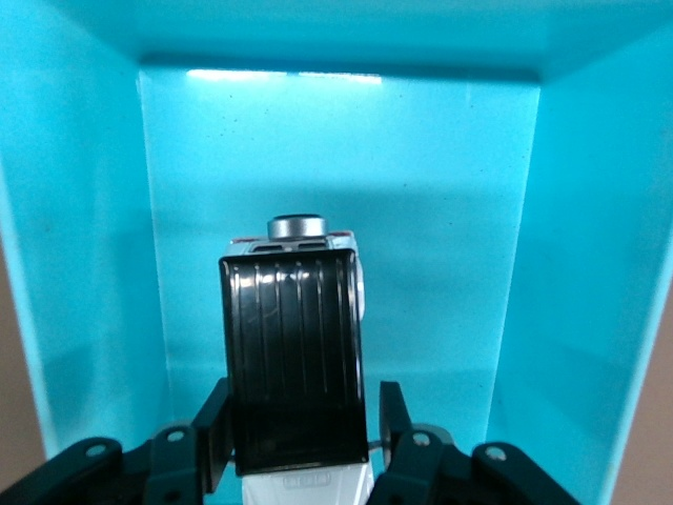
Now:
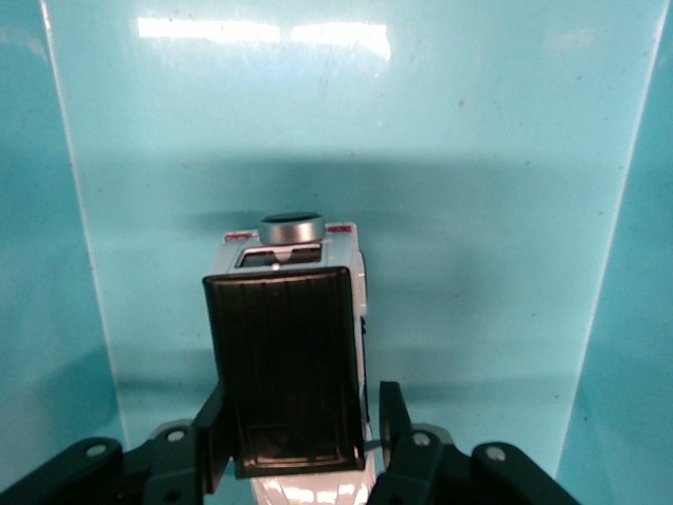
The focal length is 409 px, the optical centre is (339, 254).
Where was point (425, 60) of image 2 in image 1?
[381, 158]
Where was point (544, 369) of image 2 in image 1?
[470, 364]
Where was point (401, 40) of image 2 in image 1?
[365, 146]
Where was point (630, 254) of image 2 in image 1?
[521, 283]
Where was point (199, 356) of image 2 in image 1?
hidden
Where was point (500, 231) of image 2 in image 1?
[433, 266]
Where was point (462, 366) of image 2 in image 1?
[411, 360]
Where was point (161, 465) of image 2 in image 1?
on the gripper
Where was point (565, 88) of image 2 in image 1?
[472, 176]
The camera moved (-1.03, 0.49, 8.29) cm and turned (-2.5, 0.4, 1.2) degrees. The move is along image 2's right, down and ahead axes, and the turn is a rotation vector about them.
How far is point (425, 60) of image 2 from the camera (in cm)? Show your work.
Match in image 1: (381, 158)
Lens distortion: small
With the camera's turn undone = (381, 158) rotated by (2.5, -0.4, -1.2) degrees = (376, 138)
Parallax in y = 138 - 60 = 78 px
Pixels from centre = 138 - 254 = -116 px
Depth = (focal length * move down - pixels from centre * move ahead) / parallax = (409 * 0.49 - (-116) * 8.29) / 78 = (200.41 - (-961.64)) / 78 = 1162.05 / 78 = 14.9 cm
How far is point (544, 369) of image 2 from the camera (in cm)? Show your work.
Match in image 1: (470, 364)
Lens distortion: small
With the camera's turn undone = (470, 364) rotated by (2.5, -0.4, -1.2) degrees = (468, 342)
Parallax in x = 468 - 544 = -76 px
Pixels from centre = 468 - 339 = 129 px
Depth = (focal length * move right - pixels from centre * move ahead) / parallax = (409 * (-1.03) - 129 * 8.29) / (-76) = (-421.27 - 1069.41) / (-76) = -1490.68 / (-76) = 19.6 cm
